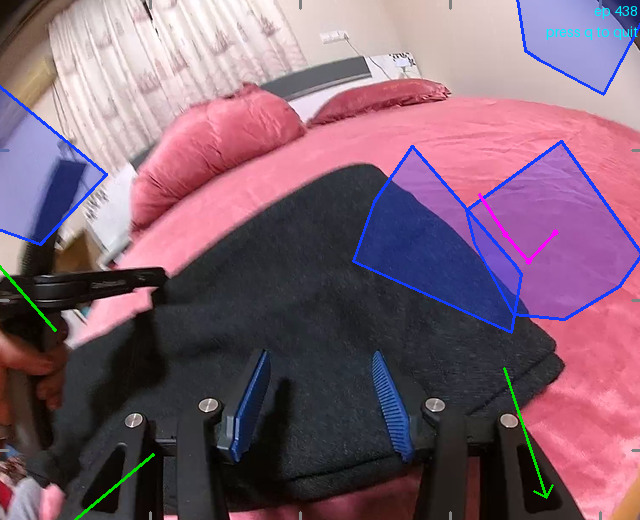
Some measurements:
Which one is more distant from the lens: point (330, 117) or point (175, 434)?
Point (330, 117) is deeper.
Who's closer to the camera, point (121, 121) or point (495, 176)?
Pretty sure it's point (495, 176).
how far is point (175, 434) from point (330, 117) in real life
Close to 1.50 m.
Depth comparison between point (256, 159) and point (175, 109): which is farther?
Point (175, 109) is further away.
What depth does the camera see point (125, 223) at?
1.59 m from the camera.
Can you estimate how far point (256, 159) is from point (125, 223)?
I get 1.33 m.
